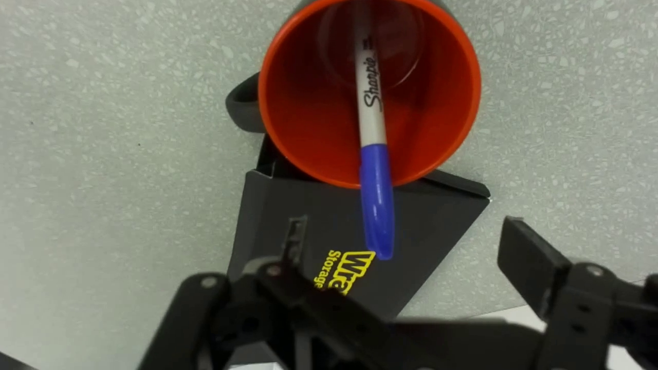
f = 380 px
round black cup (x, y): <316, 117>
the spot at pixel <548, 43> distance to camera: 21.5 cm.
